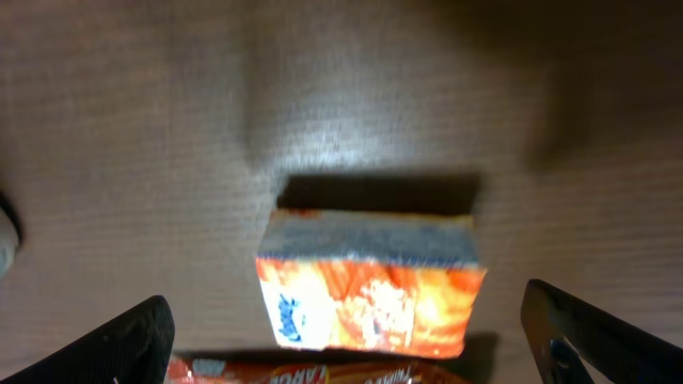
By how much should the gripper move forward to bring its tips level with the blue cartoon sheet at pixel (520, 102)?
can't see any blue cartoon sheet

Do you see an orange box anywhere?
yes

